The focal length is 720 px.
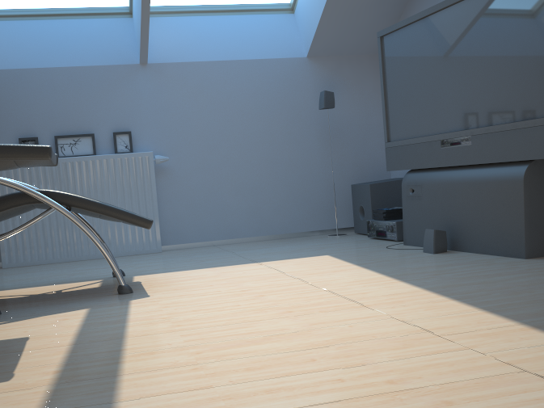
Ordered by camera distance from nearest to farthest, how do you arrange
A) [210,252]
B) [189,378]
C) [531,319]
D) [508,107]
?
[189,378]
[531,319]
[508,107]
[210,252]

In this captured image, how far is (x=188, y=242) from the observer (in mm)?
5827

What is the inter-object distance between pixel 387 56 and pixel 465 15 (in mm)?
904

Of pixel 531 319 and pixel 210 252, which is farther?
pixel 210 252

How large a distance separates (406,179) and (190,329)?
100 inches

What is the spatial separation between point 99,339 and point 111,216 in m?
1.21

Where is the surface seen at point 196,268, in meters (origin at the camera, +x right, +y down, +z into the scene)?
(-0.46, 0.39, 4.35)

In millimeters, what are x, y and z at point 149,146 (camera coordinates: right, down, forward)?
(-983, -458, 5738)

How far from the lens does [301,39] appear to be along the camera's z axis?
242 inches

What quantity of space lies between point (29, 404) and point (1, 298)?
6.99 feet

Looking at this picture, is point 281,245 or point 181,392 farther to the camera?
point 281,245

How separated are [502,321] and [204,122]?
3964 mm

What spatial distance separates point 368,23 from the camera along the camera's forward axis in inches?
229

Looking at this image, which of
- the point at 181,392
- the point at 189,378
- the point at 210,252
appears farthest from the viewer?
the point at 210,252

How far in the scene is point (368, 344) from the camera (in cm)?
208

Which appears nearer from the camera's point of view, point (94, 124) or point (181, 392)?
point (181, 392)

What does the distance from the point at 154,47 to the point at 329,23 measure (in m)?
1.41

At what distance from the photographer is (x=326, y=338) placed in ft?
7.19

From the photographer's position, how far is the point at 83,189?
216 inches

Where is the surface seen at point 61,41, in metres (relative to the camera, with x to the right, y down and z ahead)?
(-1.66, -1.28, 5.69)

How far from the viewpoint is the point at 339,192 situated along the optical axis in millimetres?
6145

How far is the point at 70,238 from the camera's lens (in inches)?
216

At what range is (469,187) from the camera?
159 inches
